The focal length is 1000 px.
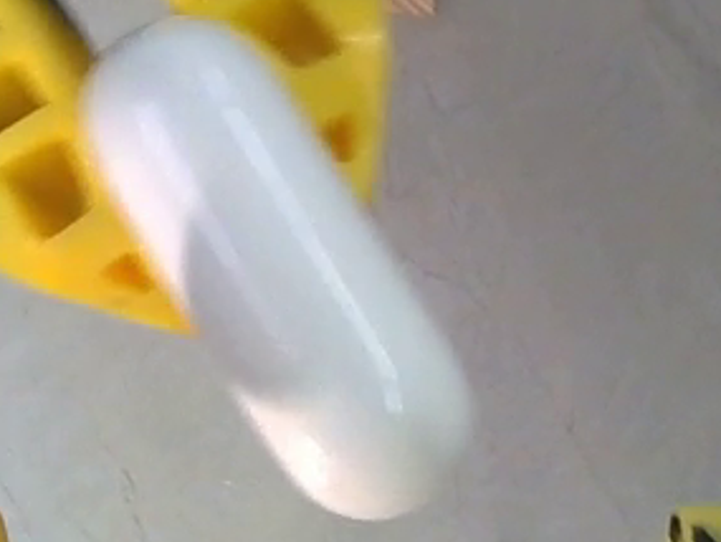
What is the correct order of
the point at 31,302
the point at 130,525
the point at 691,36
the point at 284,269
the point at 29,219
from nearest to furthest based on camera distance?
the point at 284,269, the point at 29,219, the point at 130,525, the point at 31,302, the point at 691,36

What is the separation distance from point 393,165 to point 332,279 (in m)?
0.312

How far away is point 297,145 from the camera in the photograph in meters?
0.104

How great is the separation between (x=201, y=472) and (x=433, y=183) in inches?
5.70

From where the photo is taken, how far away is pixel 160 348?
15.20 inches

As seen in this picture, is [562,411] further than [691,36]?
No

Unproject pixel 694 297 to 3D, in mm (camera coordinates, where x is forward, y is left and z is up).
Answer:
(389, -128, -10)

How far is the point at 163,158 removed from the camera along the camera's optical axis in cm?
10.0

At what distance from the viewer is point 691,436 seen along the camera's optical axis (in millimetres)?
372

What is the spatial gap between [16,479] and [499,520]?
178 millimetres

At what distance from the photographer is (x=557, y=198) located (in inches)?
15.83

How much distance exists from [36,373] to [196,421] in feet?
0.216

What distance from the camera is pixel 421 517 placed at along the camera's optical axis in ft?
1.198

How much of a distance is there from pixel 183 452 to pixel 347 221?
28.7 centimetres

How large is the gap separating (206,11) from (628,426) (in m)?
0.293

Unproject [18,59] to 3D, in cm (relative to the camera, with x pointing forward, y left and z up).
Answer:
(11.7, 4.1, 2.5)

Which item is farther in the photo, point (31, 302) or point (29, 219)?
point (31, 302)

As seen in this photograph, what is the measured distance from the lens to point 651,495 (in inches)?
14.43

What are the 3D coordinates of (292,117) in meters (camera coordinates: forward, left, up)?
(0.105, 0.007, 0.016)

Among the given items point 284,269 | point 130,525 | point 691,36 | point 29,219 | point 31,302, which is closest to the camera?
point 284,269

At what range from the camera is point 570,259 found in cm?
39.4

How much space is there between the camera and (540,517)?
365 millimetres
